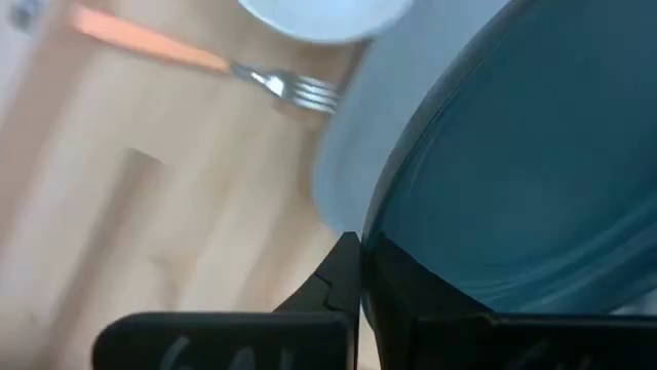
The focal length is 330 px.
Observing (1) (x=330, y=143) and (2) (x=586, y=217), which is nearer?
(2) (x=586, y=217)

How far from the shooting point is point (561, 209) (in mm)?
146

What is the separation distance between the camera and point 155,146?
0.896ft

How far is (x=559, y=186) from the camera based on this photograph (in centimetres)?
14.1

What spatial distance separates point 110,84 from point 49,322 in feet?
0.659

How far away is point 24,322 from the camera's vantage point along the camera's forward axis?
0.268 m

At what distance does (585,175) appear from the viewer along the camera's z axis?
0.462 feet

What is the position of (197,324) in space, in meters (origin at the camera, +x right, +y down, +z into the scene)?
(-0.014, 0.015, 0.035)

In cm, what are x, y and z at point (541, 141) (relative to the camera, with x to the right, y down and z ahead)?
(8.2, -1.8, 12.9)

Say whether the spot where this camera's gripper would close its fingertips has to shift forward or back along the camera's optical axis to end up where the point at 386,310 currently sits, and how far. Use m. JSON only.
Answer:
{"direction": "back", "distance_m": 0.032}

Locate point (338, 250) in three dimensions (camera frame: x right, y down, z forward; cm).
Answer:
(0.2, 1.7, 8.9)

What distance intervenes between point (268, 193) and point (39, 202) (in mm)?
179

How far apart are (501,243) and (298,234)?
7.56 inches

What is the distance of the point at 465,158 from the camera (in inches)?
4.92

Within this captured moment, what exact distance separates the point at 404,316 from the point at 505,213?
98 millimetres

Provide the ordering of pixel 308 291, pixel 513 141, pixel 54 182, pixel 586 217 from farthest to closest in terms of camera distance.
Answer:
pixel 54 182 → pixel 586 217 → pixel 513 141 → pixel 308 291

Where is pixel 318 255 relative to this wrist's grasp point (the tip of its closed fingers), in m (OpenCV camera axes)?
(-0.021, 0.045, 0.202)

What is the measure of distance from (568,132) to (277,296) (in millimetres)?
260

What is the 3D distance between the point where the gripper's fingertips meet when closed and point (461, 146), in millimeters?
52

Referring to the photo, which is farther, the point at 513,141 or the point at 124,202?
the point at 124,202

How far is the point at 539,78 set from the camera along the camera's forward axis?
0.114 meters

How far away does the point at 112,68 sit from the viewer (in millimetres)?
260

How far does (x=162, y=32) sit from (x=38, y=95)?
0.343ft

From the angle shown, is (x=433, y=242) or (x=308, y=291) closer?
(x=308, y=291)

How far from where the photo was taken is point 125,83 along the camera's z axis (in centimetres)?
26.3

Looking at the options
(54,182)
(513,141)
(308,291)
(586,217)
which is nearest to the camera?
(308,291)

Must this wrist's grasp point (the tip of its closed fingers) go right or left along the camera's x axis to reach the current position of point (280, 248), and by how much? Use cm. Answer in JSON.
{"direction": "left", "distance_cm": 5.5}
